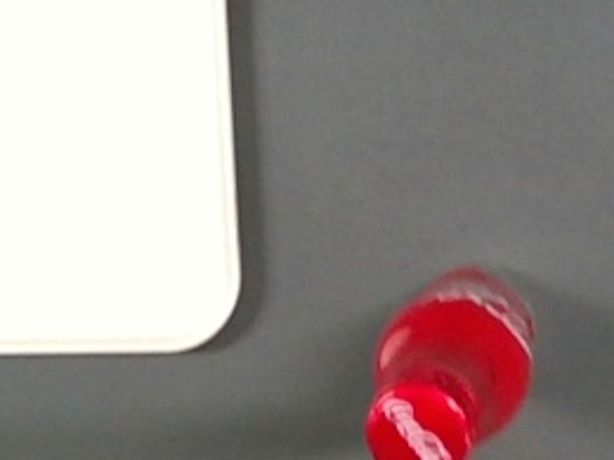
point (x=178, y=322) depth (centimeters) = 42.9
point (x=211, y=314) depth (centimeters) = 42.5
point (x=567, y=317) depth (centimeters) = 38.9
